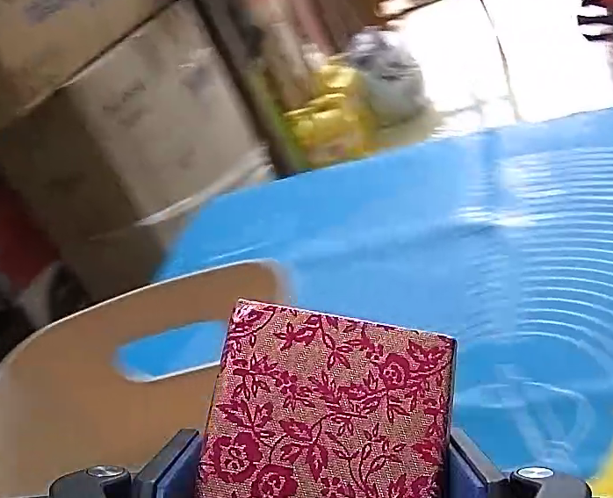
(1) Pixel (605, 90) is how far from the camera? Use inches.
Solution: Approx. 59.5in
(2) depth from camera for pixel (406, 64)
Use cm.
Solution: Approx. 175.4cm
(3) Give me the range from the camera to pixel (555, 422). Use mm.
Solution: Approx. 311mm
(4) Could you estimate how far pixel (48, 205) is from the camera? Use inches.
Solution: Approx. 42.0in
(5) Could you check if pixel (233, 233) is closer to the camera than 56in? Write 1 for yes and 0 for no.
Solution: 1
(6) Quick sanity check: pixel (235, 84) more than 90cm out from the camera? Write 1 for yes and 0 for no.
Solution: 1
